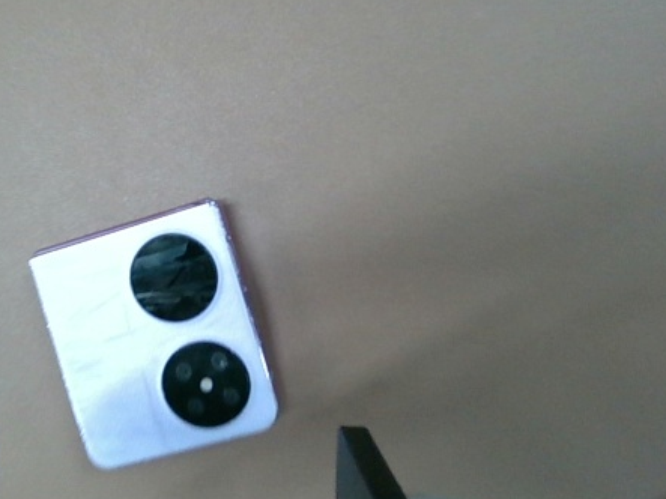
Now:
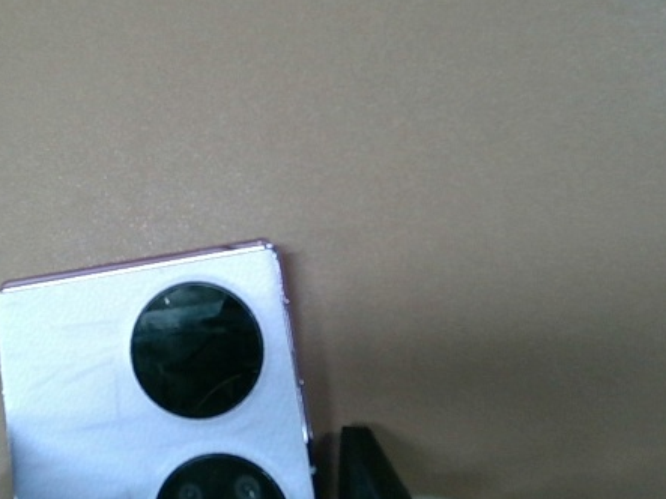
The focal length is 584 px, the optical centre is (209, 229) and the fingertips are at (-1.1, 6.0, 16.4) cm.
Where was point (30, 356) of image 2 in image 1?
[64, 298]
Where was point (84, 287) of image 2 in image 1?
[92, 248]
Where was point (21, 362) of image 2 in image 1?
[58, 303]
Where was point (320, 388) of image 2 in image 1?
[262, 291]
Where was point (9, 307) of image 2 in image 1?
[42, 268]
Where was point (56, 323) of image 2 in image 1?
[77, 274]
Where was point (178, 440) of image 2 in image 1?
[170, 337]
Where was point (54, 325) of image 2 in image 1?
[76, 275]
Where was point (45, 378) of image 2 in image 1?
[76, 311]
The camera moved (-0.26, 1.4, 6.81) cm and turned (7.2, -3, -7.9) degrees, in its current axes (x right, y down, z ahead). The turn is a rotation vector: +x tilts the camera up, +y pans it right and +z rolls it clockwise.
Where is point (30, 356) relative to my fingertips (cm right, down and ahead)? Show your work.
In image 1: (64, 298)
Lens distortion: small
With the camera's turn undone = (64, 298) rotated by (-7.2, 3, 7.9) degrees = (80, 354)
Shift in x = 80 - 30 = 50 px
Pixels from centre = 80 - 209 = -129 px
Depth = (focal length * move right - pixels from centre * move ahead) / shift = (584 * (-0.26) - (-129) * 6.81) / 50 = (-151.84 - (-878.49)) / 50 = 726.65 / 50 = 14.5 cm
Right of the camera = (x - centre x) * depth / focal length = (30 - 209) * 14.5 / 584 = -4.4 cm
Down from the camera = (y - centre y) * depth / focal length = (356 - 229) * 14.5 / 584 = 3.2 cm
From the fingertips = (right, down, depth) - fingertips = (-4.4, 3.2, 14.5) - (-1.1, 6.0, 16.4) = (-3.3, -2.8, -1.9) cm
Would closing now pinch that exact spot? no
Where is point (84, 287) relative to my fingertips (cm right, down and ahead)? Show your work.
In image 1: (92, 248)
Lens distortion: small
With the camera's turn undone = (92, 248) rotated by (-7.2, 3, 7.9) degrees = (116, 307)
Shift in x = 116 - 84 = 32 px
Pixels from centre = 116 - 209 = -93 px
Depth = (focal length * move right - pixels from centre * move ahead) / shift = (584 * (-0.26) - (-93) * 6.81) / 32 = (-151.84 - (-633.33)) / 32 = 481.49 / 32 = 15.0 cm
Right of the camera = (x - centre x) * depth / focal length = (84 - 209) * 15.0 / 584 = -3.2 cm
Down from the camera = (y - centre y) * depth / focal length = (287 - 229) * 15.0 / 584 = 1.5 cm
From the fingertips = (right, down, depth) - fingertips = (-3.2, 1.5, 15.0) - (-1.1, 6.0, 16.4) = (-2.1, -4.5, -1.4) cm
Would closing now pinch that exact spot? no
